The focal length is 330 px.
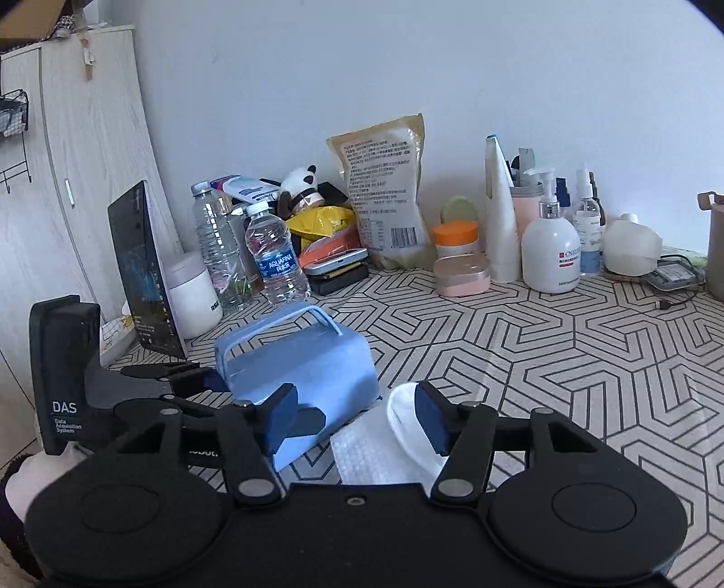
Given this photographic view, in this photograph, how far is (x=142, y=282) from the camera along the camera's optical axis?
404mm

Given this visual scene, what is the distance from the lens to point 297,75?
55.1cm

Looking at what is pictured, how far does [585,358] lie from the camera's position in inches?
9.31

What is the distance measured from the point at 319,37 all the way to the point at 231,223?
0.415 meters

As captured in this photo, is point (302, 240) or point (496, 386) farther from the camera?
point (302, 240)

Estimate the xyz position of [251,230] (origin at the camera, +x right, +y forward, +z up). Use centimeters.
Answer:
(-14.2, 43.6, 11.6)

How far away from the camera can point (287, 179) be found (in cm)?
57.1

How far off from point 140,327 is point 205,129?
1.925 feet

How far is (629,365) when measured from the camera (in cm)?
20.9

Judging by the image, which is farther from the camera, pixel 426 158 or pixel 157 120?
pixel 157 120

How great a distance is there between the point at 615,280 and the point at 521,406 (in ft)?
0.825

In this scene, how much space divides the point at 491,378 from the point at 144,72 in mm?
1282

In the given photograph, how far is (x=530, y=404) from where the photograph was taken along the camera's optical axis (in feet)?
0.711

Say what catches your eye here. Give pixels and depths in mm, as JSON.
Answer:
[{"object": "white cloth", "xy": [385, 446], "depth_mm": 203}]

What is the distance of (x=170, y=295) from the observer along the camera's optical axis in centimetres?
38.6

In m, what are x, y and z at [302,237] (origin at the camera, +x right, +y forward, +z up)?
(-0.082, 0.514, 0.122)

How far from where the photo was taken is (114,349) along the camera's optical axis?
0.460m

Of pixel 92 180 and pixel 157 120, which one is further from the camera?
pixel 157 120
